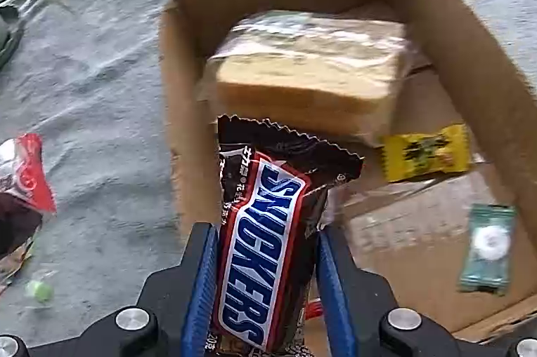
<question>Taking x as the pixel column, increasing rightward, which object would argmax over x return: the small green candy at (40, 289) or the green-wrapped candy at (487, 249)?</question>
<answer>the green-wrapped candy</answer>
<question>After rotating the photo 90 degrees counterclockwise, is the yellow candy at (424, 150) higher or lower than the wrapped sandwich at (316, 76)?</question>
<answer>higher</answer>
<question>If the yellow candy at (424, 150) and the wrapped sandwich at (316, 76) swapped places, would the yellow candy at (424, 150) end up farther left in the picture?</question>
<answer>yes</answer>
<question>To move the green-wrapped candy at (487, 249) to the centre of the picture, should it be slid right or left?</question>
<answer>left</answer>
<question>Viewed upside down, would the wrapped sandwich at (316, 76) look lower in the photo than the green-wrapped candy at (487, 249)?</question>
<answer>yes</answer>
